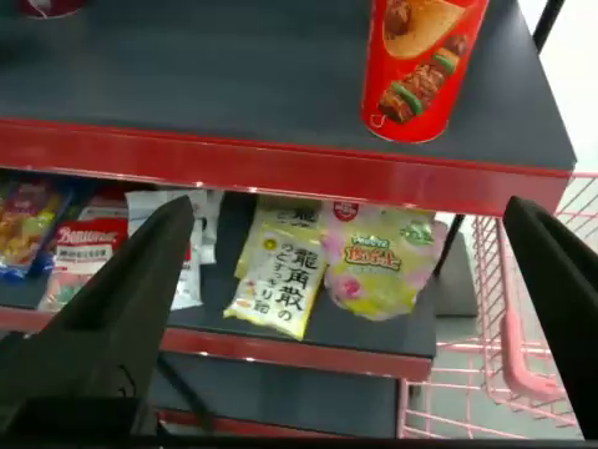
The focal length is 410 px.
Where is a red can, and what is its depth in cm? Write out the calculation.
Pixel: (424, 62)
Edges: (368, 62), (463, 73)
Size in the image = √((463 − 368)² + (73 − 62)²) = 96 px
Physical size ≈ 5.9 cm
Depth = focal length × physical size ÷ size in the image = 410 × 5.9 ÷ 96 = 25.2 cm
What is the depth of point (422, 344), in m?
0.627
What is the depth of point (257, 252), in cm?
68.9
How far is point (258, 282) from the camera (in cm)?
66.1
